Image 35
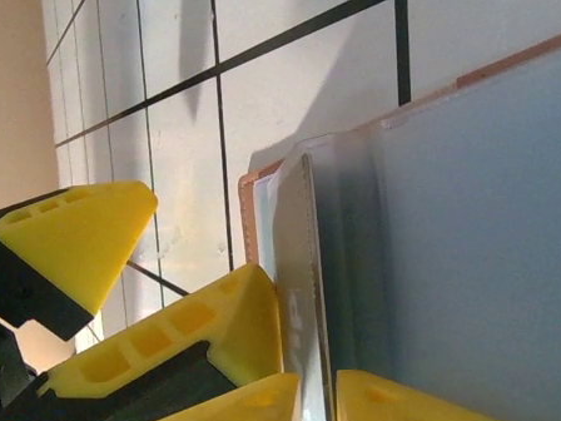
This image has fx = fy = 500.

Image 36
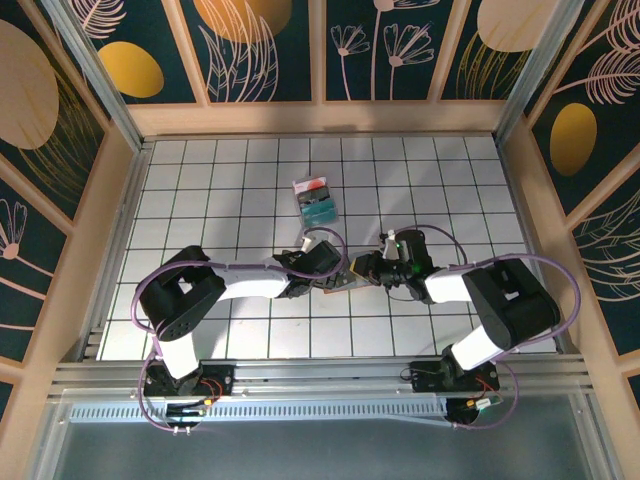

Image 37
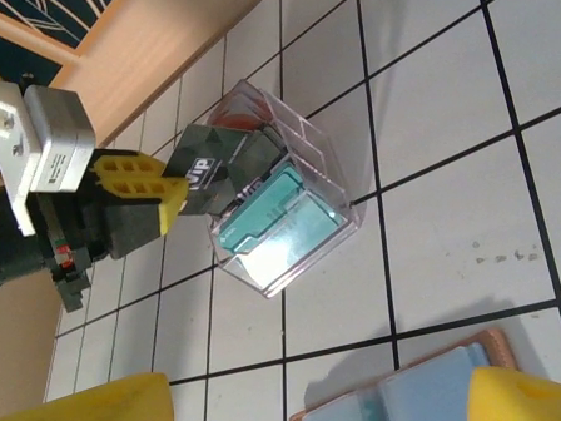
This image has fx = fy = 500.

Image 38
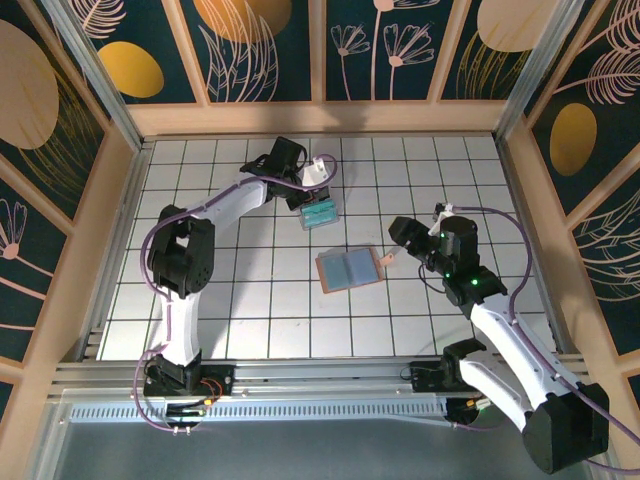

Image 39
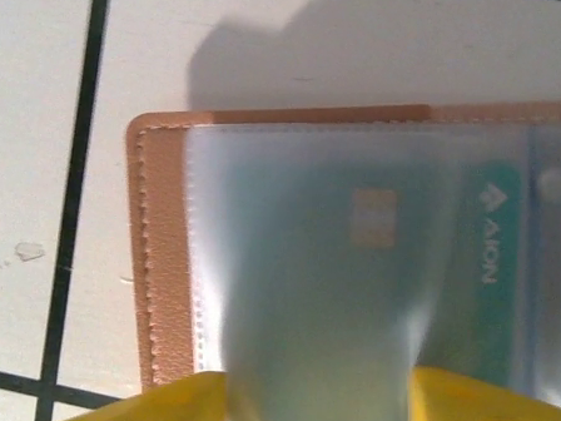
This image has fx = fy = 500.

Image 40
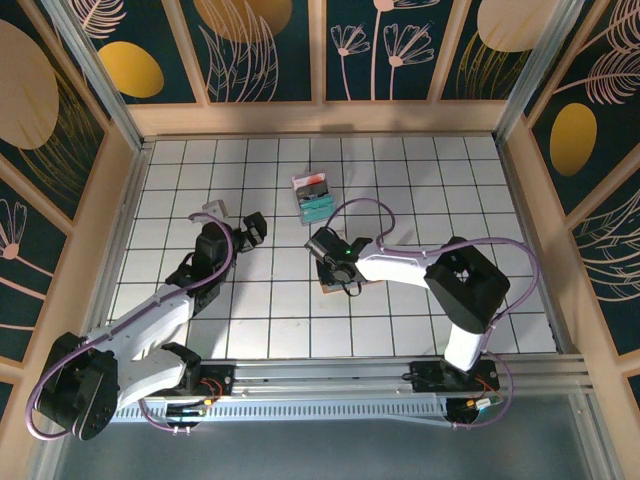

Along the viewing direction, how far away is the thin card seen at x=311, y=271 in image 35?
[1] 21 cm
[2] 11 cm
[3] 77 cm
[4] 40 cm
[2] 11 cm
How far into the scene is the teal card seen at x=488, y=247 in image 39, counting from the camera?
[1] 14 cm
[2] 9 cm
[2] 9 cm
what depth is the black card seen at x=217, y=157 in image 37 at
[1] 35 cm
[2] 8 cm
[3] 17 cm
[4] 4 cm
[1] 35 cm
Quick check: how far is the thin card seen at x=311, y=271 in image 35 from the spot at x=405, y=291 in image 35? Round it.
2 cm
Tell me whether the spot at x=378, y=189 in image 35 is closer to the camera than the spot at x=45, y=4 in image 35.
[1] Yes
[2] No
[1] Yes
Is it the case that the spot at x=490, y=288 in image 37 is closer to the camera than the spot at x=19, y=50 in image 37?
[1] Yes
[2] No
[1] Yes
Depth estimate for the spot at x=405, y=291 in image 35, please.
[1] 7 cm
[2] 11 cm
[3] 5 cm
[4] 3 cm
[2] 11 cm
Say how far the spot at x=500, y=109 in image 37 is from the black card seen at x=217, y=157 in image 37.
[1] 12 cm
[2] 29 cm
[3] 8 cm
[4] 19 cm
[4] 19 cm
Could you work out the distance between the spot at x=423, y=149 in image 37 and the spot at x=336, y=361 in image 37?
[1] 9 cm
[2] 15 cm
[2] 15 cm
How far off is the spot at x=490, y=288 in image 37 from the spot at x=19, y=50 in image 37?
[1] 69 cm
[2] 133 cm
[1] 69 cm
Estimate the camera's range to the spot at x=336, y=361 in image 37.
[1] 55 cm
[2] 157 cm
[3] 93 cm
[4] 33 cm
[4] 33 cm
